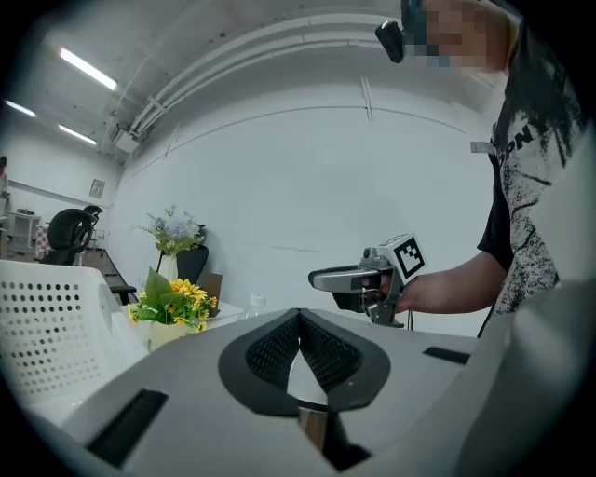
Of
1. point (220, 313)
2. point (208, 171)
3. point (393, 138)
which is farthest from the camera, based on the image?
point (208, 171)

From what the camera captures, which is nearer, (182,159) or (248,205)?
(248,205)

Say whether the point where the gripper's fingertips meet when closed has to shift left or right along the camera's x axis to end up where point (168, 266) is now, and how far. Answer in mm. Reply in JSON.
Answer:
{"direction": "left", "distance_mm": 438}

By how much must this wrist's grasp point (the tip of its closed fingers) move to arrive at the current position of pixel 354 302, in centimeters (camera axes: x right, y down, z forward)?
(9.9, 6.6, 13.5)

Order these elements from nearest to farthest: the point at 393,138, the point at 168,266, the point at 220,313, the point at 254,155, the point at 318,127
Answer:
the point at 168,266, the point at 220,313, the point at 393,138, the point at 318,127, the point at 254,155

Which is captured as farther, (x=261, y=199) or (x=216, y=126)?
(x=216, y=126)

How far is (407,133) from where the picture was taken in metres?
0.686

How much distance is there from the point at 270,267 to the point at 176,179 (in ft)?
4.912

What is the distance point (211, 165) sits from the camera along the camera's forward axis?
1.055m

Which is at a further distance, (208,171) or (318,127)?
(208,171)

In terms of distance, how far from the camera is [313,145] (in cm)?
83.5

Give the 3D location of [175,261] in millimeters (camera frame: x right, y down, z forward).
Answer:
(-428, 75, 399)

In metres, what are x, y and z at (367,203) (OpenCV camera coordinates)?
(0.385, -0.202, 0.721)

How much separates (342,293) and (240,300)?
2.661 ft

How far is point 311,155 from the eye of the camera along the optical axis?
2.724 feet

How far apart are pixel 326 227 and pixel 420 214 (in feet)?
1.819

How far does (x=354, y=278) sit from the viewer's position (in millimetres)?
205

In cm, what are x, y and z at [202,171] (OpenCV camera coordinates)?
(-88.0, -62.8, 108.0)

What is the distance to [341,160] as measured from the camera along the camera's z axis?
78.0 cm

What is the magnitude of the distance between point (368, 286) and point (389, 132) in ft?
3.544

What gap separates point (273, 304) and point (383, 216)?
31.63 inches

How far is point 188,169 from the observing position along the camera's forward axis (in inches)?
45.50

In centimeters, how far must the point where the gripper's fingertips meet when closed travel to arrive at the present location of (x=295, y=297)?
71.0

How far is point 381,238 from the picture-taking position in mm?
687

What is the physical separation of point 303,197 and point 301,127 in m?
0.585

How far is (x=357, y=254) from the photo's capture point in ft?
2.330

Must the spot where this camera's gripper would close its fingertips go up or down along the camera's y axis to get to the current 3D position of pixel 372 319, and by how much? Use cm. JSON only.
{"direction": "down", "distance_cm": 8.1}
